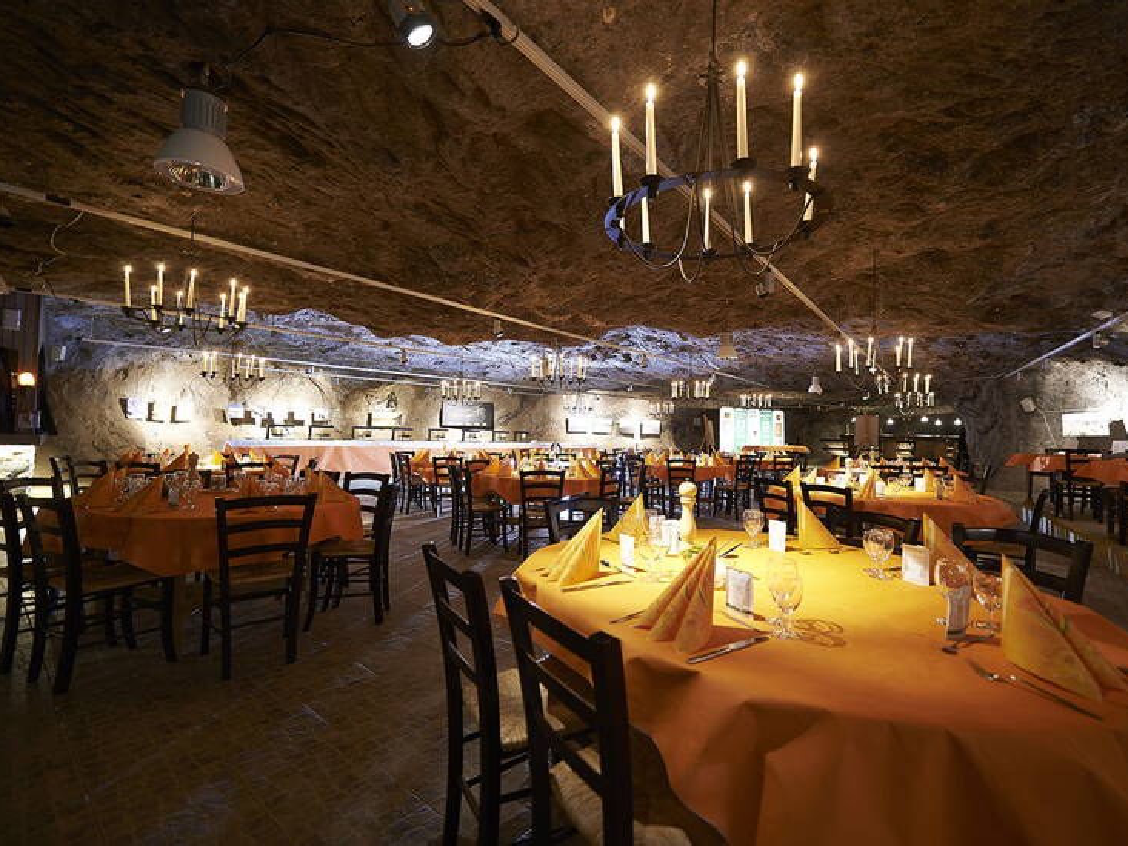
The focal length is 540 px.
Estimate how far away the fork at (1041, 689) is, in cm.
123.6
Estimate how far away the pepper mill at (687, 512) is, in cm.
277.5
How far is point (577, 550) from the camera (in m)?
2.123
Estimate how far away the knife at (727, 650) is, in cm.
143.6
